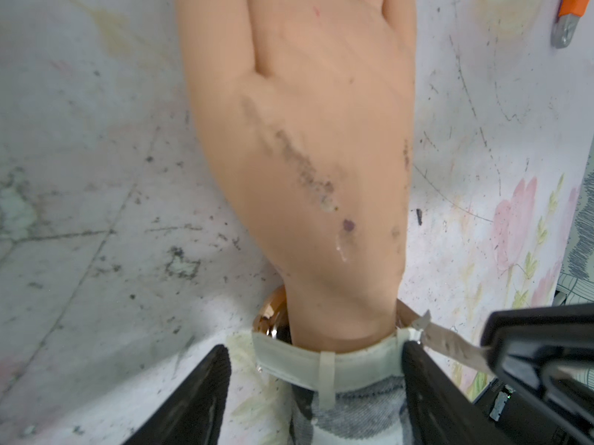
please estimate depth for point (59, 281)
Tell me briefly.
Point (59, 281) has a depth from the camera of 8.1 centimetres.
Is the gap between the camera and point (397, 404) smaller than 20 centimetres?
Yes
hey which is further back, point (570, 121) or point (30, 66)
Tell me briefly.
Of the pair point (570, 121) and point (30, 66), the one farther out is point (570, 121).
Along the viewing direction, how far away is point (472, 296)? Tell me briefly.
Point (472, 296) is at a depth of 23.6 centimetres.
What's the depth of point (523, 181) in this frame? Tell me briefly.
Point (523, 181) is at a depth of 24.2 centimetres.
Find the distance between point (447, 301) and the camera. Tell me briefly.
The distance from the camera to point (447, 301) is 21.1 centimetres.
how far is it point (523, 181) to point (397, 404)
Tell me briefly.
Straight-line distance, point (523, 181) to point (397, 404): 26.9 centimetres.
